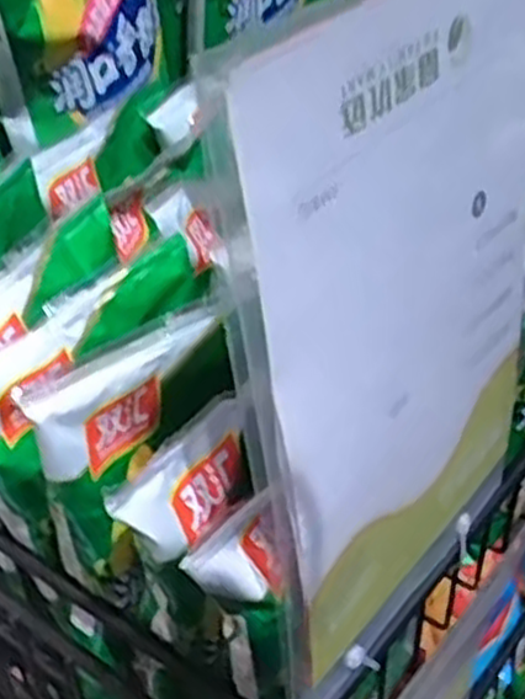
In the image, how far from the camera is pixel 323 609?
28.6cm

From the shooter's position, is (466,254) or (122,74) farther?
(122,74)

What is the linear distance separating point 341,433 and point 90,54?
248 millimetres

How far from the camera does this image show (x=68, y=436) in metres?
0.290

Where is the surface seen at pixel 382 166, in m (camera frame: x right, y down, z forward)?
(0.031, -0.046, 0.236)

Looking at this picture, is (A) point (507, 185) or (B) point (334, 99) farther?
(A) point (507, 185)

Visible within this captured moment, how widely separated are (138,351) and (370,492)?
0.088m

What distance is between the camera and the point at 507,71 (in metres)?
0.274

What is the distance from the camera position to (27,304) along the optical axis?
0.341 meters

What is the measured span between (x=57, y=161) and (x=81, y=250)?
0.086 m

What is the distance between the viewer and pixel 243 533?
0.866 ft

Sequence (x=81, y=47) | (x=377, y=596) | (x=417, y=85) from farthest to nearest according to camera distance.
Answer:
(x=81, y=47)
(x=377, y=596)
(x=417, y=85)

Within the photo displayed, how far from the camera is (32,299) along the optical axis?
1.129 feet

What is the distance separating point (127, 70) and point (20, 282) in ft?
0.484

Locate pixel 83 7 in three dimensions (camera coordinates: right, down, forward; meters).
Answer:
(-0.077, -0.147, 0.417)

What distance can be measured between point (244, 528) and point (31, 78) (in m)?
0.248

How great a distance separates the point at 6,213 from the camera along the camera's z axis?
38.4 centimetres

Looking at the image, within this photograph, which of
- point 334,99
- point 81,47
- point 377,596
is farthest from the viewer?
point 81,47

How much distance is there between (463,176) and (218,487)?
120 millimetres

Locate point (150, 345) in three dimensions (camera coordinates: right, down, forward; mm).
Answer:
(-36, -1, 304)

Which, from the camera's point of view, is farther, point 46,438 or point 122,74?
point 122,74

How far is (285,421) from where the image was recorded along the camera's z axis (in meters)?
0.231

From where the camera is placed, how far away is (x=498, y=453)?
373 millimetres
